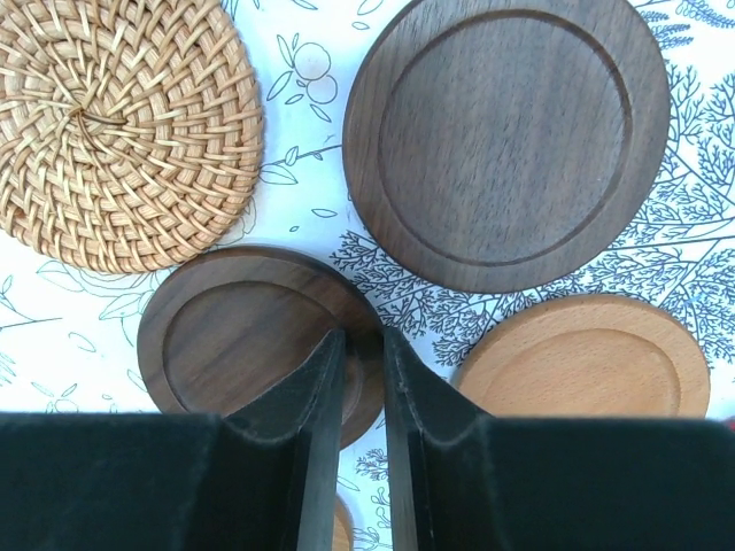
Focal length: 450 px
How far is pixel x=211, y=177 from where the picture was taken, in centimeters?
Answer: Approximately 13.3 cm.
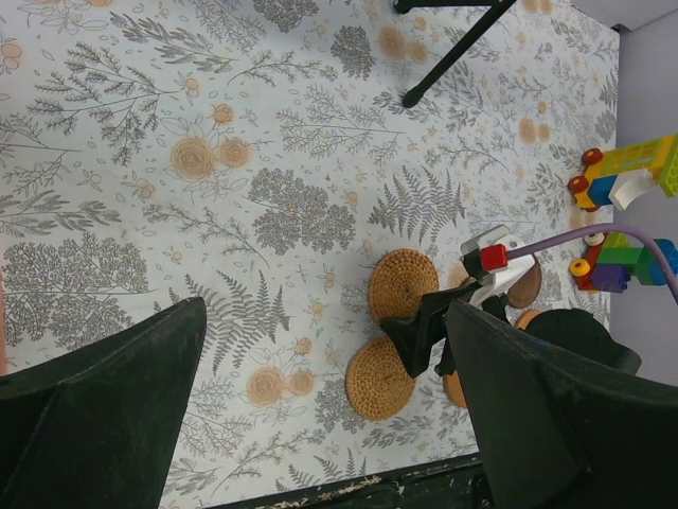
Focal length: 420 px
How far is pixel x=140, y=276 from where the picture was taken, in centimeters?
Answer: Approximately 37.2 cm.
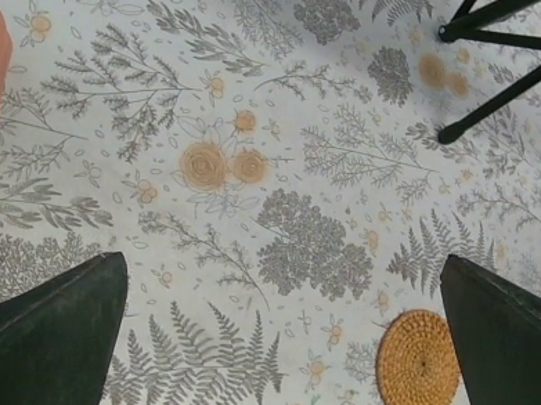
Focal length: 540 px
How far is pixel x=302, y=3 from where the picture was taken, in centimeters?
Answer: Approximately 50.5 cm.
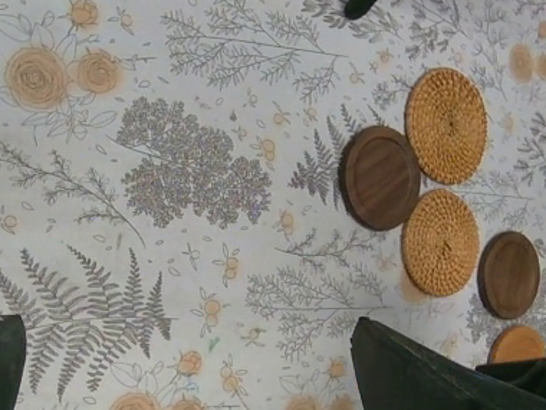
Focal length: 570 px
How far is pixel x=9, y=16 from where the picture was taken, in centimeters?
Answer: Approximately 34.4 cm.
